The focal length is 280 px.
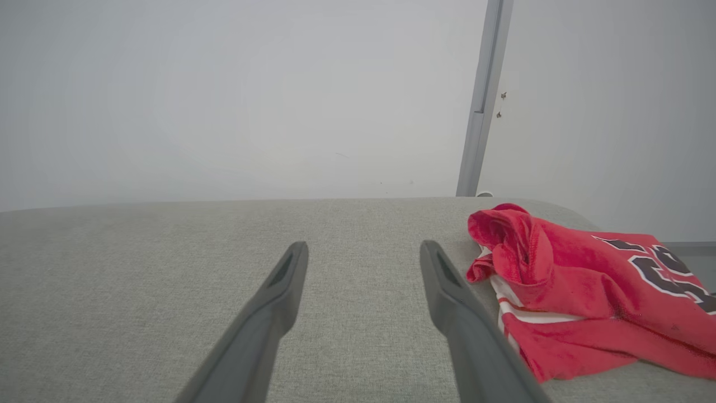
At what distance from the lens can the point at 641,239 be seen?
0.899ft

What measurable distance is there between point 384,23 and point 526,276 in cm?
47.0

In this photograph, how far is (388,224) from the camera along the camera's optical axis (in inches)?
13.70

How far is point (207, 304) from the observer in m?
0.24

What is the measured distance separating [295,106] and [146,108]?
281mm

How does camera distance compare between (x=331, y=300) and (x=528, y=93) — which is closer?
(x=331, y=300)

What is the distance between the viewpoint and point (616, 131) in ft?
2.12

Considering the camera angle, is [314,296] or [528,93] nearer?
[314,296]

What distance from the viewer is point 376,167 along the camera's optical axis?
59.7 cm

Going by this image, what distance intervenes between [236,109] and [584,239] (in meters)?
0.56

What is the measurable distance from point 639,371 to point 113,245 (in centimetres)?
52.0

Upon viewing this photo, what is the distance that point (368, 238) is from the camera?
323 mm

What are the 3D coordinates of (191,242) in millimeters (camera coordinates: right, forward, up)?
(-195, 319, -49)

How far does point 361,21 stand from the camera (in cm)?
47.6

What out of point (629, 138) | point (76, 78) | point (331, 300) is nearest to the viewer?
point (331, 300)

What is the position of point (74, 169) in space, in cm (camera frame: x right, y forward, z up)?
(-59.3, 54.8, 6.7)

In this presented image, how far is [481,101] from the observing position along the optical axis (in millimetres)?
596

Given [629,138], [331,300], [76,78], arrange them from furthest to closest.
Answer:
[629,138], [76,78], [331,300]

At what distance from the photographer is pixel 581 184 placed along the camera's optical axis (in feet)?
2.31

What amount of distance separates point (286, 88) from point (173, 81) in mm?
205

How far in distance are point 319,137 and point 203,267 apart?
352 mm

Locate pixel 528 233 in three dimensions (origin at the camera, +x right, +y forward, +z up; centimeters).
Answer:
(14.9, 23.4, -2.8)

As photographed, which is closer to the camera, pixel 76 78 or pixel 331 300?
pixel 331 300
